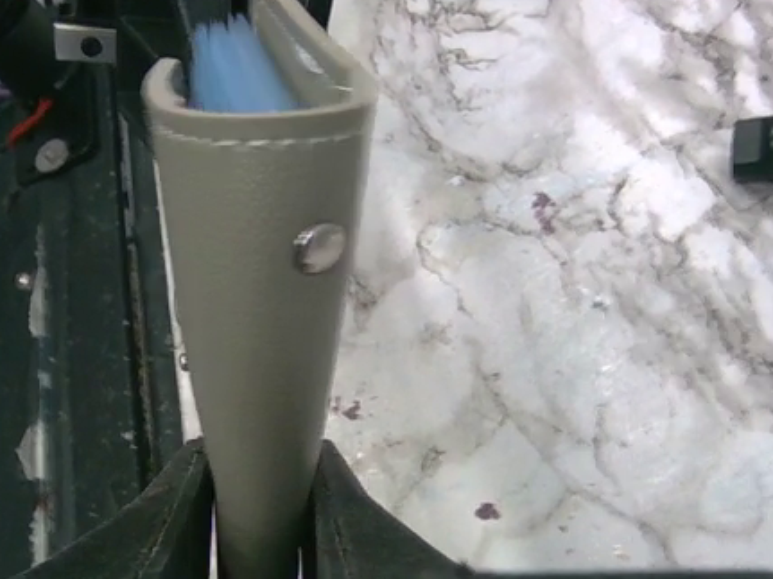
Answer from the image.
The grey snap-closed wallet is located 9 cm from the end effector's fingertips.
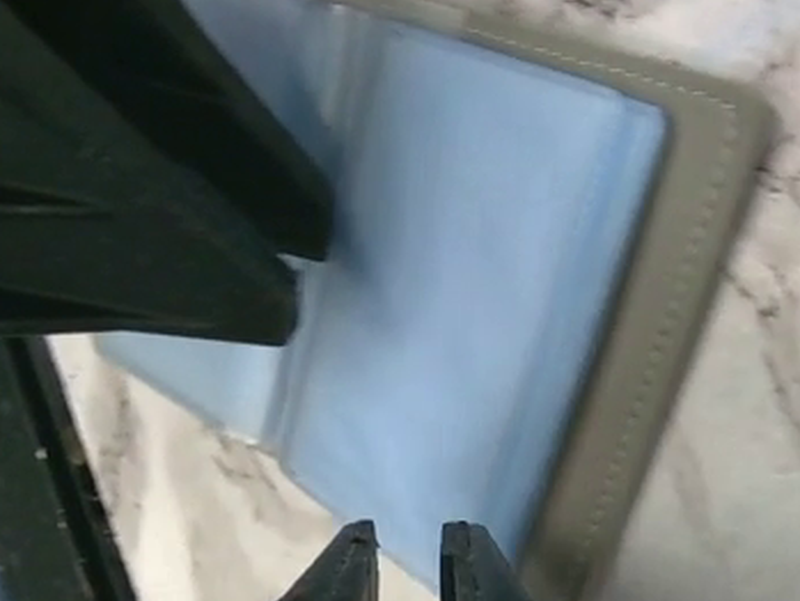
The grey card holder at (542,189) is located 6 cm from the end effector's fingertips.
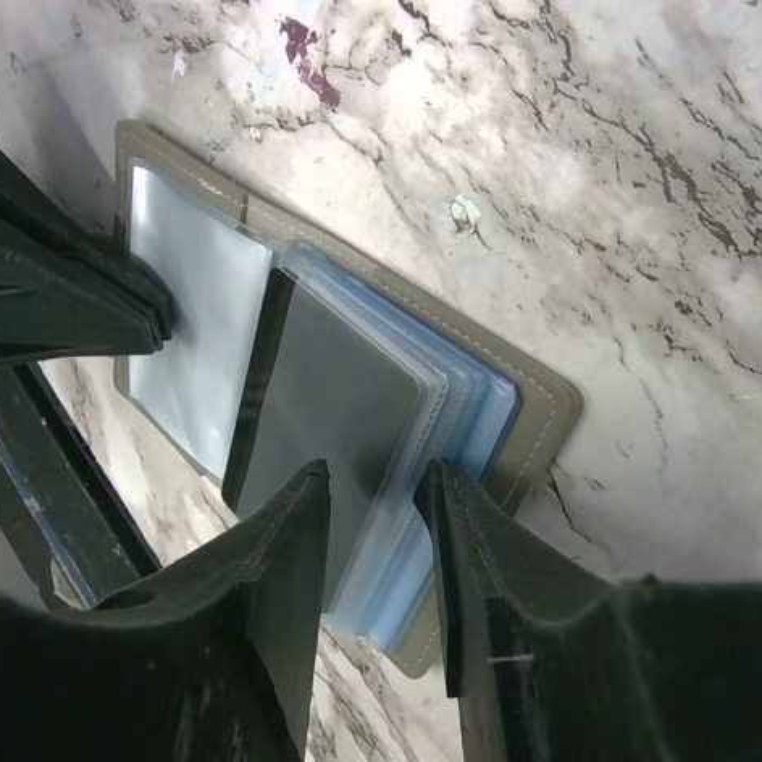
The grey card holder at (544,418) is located 4 cm from the end effector's fingertips.
